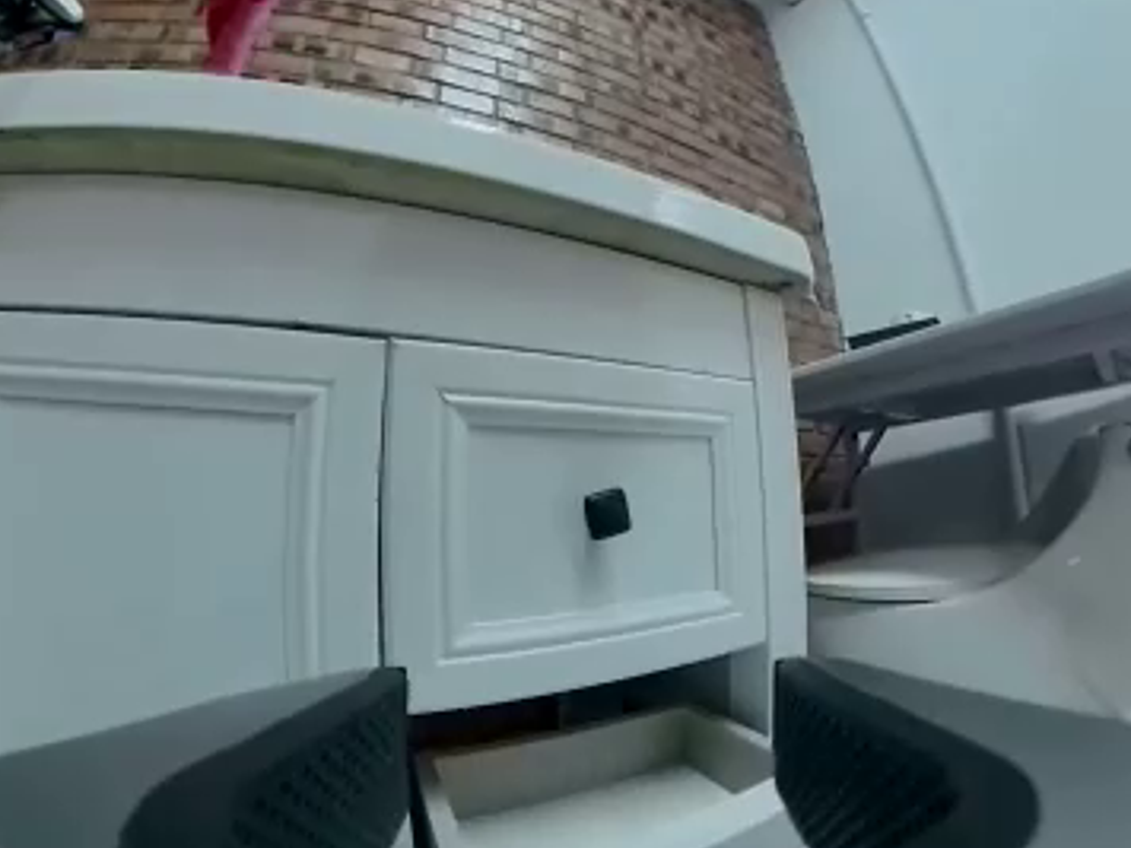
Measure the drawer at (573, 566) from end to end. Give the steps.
Actual size: about 21.5 cm
Edges: (573, 360), (573, 687)
Size in pixels = 687 - 360 = 327 px
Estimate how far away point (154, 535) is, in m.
0.200
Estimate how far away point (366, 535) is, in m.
0.250
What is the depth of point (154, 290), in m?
0.219
